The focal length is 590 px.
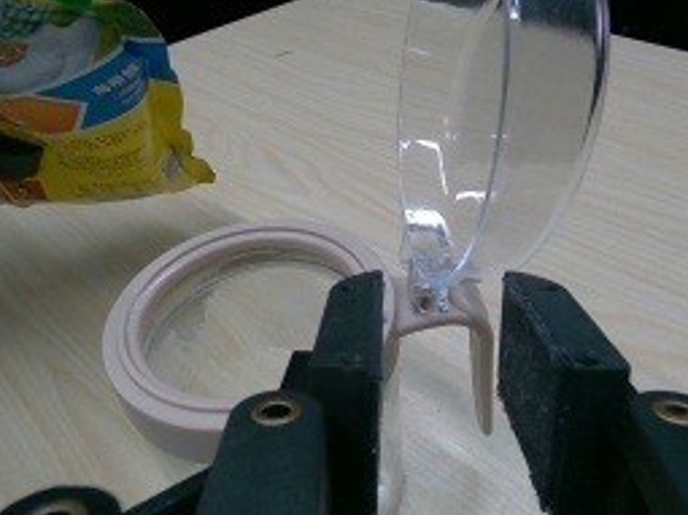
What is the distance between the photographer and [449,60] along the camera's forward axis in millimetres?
157

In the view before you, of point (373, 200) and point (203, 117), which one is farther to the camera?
point (203, 117)

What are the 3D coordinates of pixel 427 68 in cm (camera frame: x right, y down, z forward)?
(2.3, -5.1, 15.9)

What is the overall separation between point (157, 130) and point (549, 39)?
19.2cm

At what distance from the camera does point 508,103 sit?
9.2 cm

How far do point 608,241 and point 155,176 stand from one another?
23.5 cm

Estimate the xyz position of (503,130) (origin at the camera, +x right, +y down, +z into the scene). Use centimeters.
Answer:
(2.6, -2.0, 9.3)

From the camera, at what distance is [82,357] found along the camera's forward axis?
0.930 ft

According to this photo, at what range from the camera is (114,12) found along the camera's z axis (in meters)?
0.192

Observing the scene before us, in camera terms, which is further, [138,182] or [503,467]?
[138,182]

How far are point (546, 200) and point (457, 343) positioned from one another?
0.172 meters

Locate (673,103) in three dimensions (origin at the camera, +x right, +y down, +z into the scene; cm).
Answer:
(24.8, -11.6, 42.5)

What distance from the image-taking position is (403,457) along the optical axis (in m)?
0.224

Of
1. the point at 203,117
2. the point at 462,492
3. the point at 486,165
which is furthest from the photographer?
the point at 203,117

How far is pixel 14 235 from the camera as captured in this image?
1.196 feet

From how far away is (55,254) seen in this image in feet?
1.139

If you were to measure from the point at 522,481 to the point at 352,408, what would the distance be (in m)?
0.165

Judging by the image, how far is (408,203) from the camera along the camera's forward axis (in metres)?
0.162

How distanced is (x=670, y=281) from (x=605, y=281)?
3.3 cm

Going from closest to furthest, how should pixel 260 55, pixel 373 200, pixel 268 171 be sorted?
1. pixel 373 200
2. pixel 268 171
3. pixel 260 55

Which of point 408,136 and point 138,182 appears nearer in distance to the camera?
point 408,136

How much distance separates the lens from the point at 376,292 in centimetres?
9.7

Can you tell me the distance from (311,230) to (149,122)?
0.312 feet
